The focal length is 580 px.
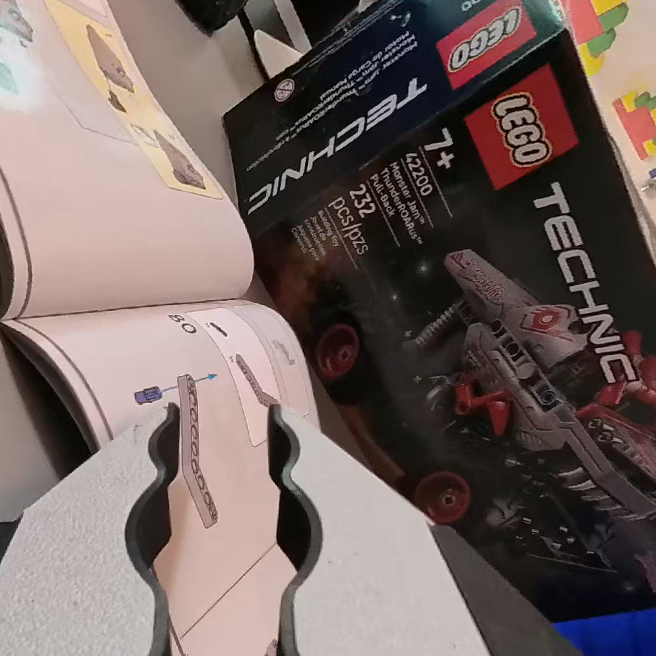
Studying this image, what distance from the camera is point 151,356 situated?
164 mm

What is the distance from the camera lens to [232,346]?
0.204m

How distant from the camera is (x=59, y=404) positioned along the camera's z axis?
5.56 inches

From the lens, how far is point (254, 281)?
28.0cm

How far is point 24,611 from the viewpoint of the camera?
6.5 centimetres
